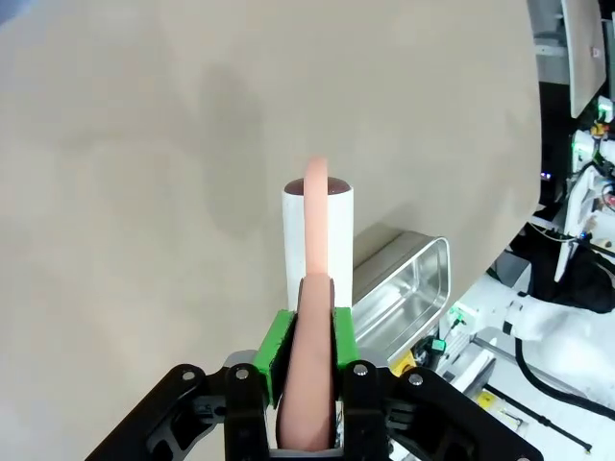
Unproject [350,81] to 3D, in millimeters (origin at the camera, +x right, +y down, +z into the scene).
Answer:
(44, -156, 328)

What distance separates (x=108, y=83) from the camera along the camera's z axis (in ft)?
0.678

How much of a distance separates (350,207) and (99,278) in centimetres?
20.4

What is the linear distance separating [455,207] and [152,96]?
1.468 ft

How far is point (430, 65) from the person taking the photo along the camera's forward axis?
1.275 ft

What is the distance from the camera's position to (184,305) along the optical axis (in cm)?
29.8

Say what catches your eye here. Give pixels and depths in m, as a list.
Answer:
- white roll (340, 240): 0.194 m
- pan (404, 289): 0.486 m

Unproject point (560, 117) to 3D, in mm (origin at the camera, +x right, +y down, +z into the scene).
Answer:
(1283, -596, 1362)

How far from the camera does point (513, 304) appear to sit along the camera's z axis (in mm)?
744

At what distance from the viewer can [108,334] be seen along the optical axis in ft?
0.855

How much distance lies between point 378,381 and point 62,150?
0.246 m

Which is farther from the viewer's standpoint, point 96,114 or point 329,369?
point 96,114

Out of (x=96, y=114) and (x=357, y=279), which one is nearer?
(x=96, y=114)

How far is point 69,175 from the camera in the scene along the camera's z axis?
211mm

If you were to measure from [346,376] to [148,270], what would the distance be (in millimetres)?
222

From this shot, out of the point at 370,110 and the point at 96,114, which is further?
the point at 370,110

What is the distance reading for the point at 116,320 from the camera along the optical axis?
0.263 m

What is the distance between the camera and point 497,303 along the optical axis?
2.544ft
